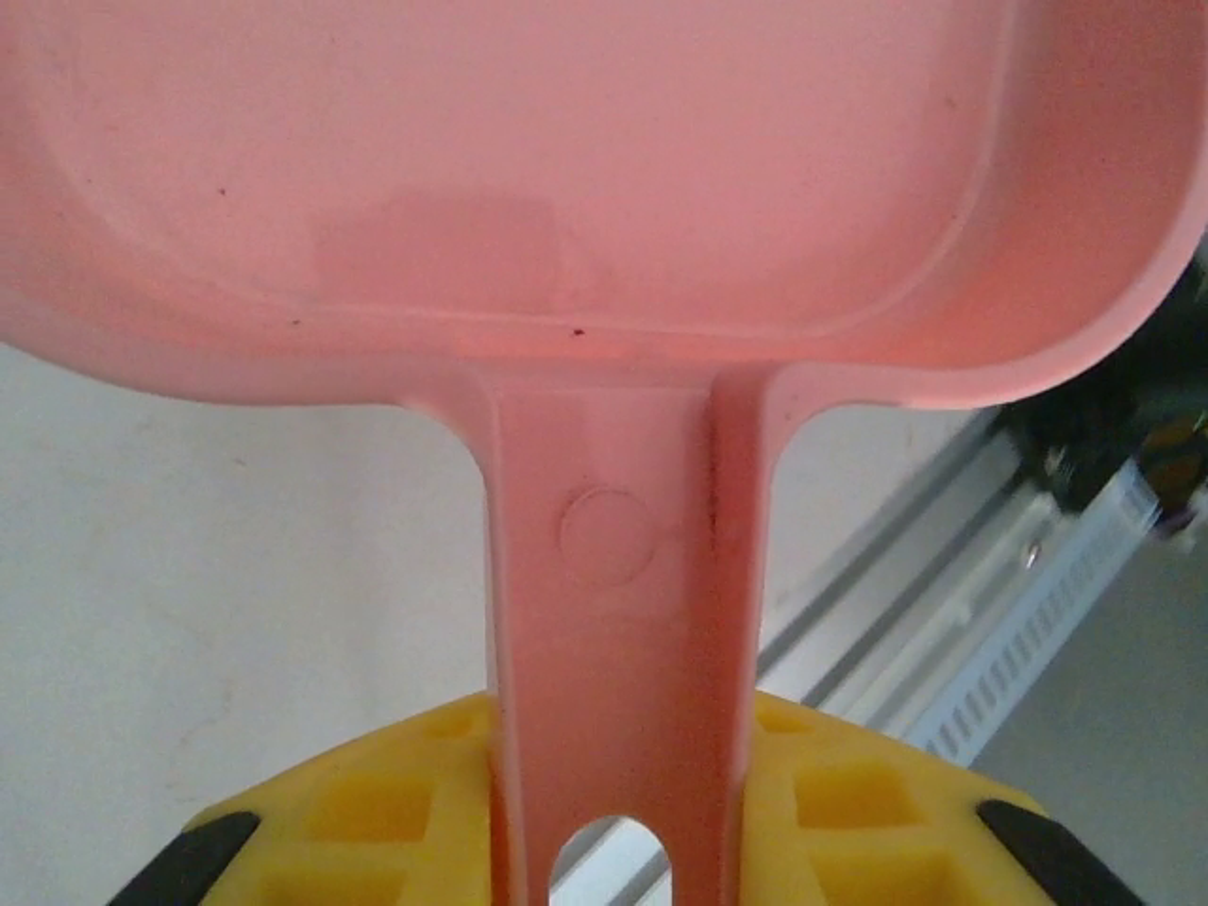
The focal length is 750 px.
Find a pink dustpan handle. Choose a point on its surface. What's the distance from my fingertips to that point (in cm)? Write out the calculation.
Where the fingertips would meet: at (617, 728), depth ≈ 9.4 cm
Pink dustpan handle: at (627, 491), depth ≈ 6.7 cm
Ahead = object depth - fingertip depth = 6.7 - 9.4 = -2.7 cm
Right of the fingertips ≈ 0.0 cm
Down from the fingertips ≈ -3.1 cm
Distance = √(ahead² + right² + down²) = √((-2.7)² + 0.0² + (-3.1)²) = 4.1 cm
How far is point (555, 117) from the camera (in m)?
0.087
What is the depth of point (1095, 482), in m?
0.387
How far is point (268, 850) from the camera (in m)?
0.061
